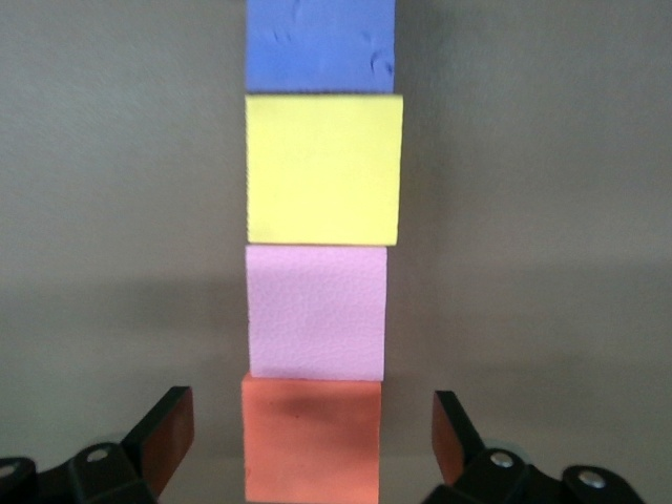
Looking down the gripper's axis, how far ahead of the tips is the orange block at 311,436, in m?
0.019 m
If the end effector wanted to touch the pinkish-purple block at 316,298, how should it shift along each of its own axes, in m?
0.001 m right / 0.043 m up / 0.015 m forward
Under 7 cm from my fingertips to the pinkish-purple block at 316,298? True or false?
True
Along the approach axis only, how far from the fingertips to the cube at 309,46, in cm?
0.7 cm
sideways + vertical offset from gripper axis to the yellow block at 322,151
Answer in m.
0.004 m right / 0.104 m up
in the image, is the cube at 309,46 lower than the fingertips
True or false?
False
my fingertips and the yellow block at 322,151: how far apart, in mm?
104 mm
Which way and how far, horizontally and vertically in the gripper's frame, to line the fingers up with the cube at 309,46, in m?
0.001 m left / 0.145 m up
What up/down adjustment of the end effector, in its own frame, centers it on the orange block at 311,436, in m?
0.022 m down
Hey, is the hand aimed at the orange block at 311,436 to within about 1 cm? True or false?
False
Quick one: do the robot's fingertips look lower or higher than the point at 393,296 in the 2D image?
Lower
